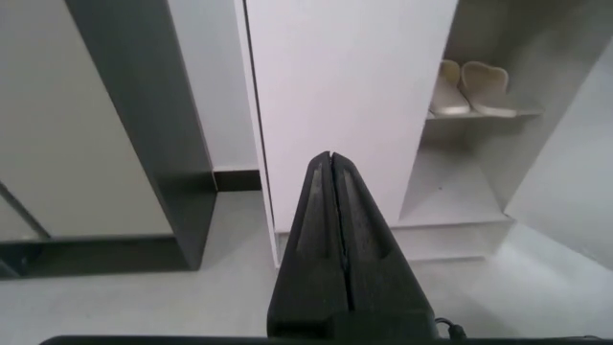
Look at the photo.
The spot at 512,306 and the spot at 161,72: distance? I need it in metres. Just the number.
0.815

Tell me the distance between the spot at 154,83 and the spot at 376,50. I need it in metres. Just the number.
0.371

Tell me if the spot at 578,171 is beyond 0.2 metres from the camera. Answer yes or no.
yes

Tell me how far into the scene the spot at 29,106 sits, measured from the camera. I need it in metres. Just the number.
0.408

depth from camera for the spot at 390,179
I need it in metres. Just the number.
0.515

